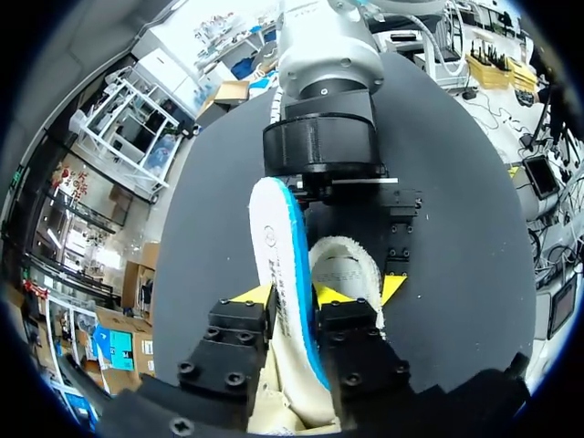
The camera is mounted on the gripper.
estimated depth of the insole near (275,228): 95 mm
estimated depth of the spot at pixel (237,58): 3006 mm
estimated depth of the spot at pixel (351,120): 81 mm
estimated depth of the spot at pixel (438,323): 122 mm
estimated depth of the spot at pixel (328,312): 77 mm
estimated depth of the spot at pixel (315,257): 171 mm
